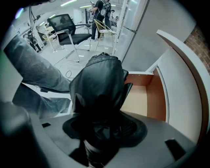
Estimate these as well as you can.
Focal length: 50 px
Camera distance of the point at (70, 84)?
1. 4.4 cm
2. 8.6 cm
2.
Find which of the black folded umbrella at (98, 82) and the open drawer at (147, 95) lies farther from the camera.
1. the black folded umbrella
2. the open drawer
2.
How far into the scene is the point at (91, 73), counting from the camera?
1. 3.7 cm
2. 5.3 cm
3. 7.4 cm
4. 2.7 cm
3.
Camera distance of the point at (79, 42)?
1. 53.9 cm
2. 25.6 cm
3. 12.2 cm
1.
how far is it the black folded umbrella at (98, 82) to the open drawer at (147, 95)
1. 12.3 cm
2. 24.5 cm
3. 6.1 cm
2.
Roughly how much farther back than the point at (106, 87) is the point at (98, 40)?
1. 241.0 cm
2. 124.3 cm
3. 467.4 cm
2.
